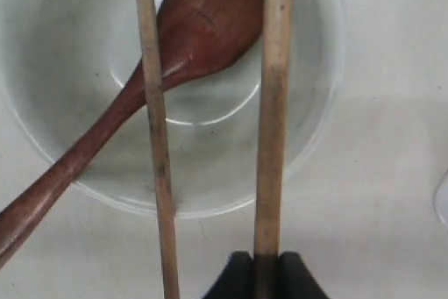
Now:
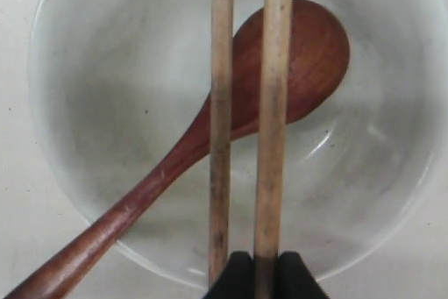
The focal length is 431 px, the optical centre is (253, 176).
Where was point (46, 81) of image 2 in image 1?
[1, 45]
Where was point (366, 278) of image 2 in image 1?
[306, 212]
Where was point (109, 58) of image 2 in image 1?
[57, 25]
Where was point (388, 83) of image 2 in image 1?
[300, 33]
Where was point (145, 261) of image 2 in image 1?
[101, 196]
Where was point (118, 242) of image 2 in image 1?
[75, 181]
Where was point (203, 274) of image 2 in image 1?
[153, 204]
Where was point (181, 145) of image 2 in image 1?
[124, 95]
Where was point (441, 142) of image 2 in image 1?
[337, 75]
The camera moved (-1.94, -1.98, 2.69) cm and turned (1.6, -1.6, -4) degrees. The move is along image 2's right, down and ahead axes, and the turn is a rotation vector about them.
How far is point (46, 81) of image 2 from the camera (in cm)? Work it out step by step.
Match in image 1: (1, 45)
Lens distortion: small
Without the rotation = (1, 45) rotated by (-1.6, 1.6, 4) degrees = (28, 44)
Parallax in y = 44 - 81 = -37 px
Pixels from centre = 44 - 176 = -132 px
Depth = (focal length · move down - pixels from centre · move ahead) / parallax = (431 · (-1.98) - (-132) · 2.69) / (-37) = (-853.38 - (-355.08)) / (-37) = -498.3 / (-37) = 13.5 cm
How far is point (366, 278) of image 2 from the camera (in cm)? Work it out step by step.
Match in image 1: (306, 212)
Lens distortion: small
Without the rotation = (306, 212) rotated by (-1.6, 1.6, 4) degrees = (315, 228)
Parallax in x = 315 - 366 = -51 px
Pixels from centre = 315 - 253 = 62 px
Depth = (focal length · move right - pixels from centre · move ahead) / parallax = (431 · (-1.94) - 62 · 2.69) / (-51) = (-836.14 - 166.78) / (-51) = -1002.92 / (-51) = 19.7 cm
